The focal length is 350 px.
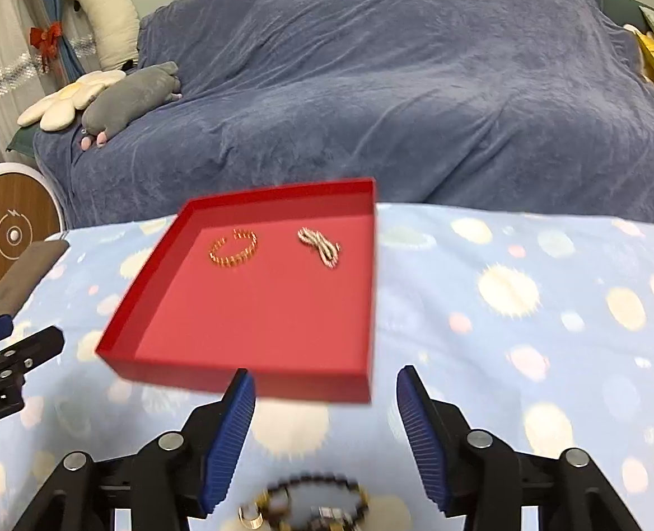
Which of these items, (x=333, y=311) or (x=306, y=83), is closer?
(x=333, y=311)

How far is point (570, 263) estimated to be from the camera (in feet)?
0.996

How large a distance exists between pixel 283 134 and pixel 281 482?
30.31 inches

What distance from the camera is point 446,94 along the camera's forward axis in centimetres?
74.0

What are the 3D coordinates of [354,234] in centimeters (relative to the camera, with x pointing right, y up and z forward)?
(3.0, 3.4, 38.2)

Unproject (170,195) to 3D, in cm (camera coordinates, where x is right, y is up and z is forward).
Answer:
(-46.9, 21.5, 95.0)

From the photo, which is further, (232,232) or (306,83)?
(306,83)

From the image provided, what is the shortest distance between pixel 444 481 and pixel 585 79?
120.6cm

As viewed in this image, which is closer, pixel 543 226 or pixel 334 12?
pixel 543 226

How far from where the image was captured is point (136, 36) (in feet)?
4.157

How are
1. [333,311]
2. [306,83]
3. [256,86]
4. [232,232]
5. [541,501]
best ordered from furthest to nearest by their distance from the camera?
[256,86]
[306,83]
[232,232]
[333,311]
[541,501]

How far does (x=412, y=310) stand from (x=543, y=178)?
648 millimetres

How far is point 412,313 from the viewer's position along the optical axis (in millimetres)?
292

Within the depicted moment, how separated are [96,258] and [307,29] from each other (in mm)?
1002

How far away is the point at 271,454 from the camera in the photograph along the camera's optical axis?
0.217 metres

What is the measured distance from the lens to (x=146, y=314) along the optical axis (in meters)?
0.327

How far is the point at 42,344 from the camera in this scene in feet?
0.479

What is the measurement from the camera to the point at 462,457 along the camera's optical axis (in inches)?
2.76

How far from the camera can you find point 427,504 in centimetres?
17.5

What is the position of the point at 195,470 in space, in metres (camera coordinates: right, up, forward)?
(-0.031, -0.048, 0.066)

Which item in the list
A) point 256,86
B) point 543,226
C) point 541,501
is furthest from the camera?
point 256,86

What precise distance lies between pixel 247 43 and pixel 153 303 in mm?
1149

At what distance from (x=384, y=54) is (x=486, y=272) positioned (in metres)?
0.932
